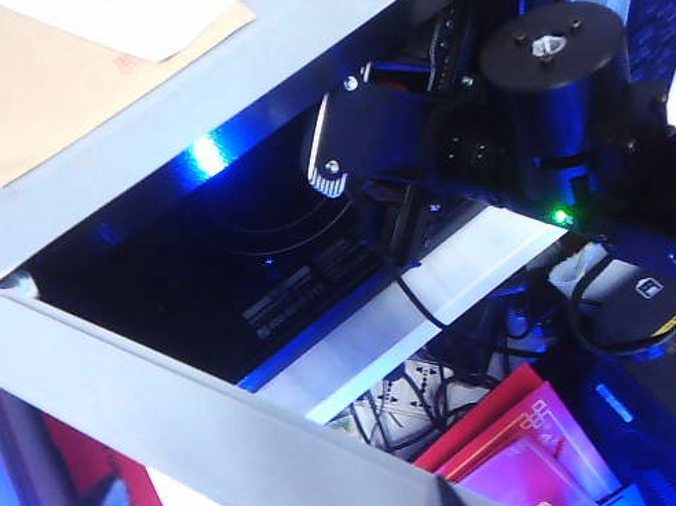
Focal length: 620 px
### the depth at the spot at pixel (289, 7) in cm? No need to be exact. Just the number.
30

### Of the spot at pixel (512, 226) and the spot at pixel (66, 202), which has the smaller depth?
spot at pixel (66, 202)

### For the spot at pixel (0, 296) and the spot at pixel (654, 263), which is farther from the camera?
spot at pixel (654, 263)

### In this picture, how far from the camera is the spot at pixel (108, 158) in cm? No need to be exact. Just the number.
27

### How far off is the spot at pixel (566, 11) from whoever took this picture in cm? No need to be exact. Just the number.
28

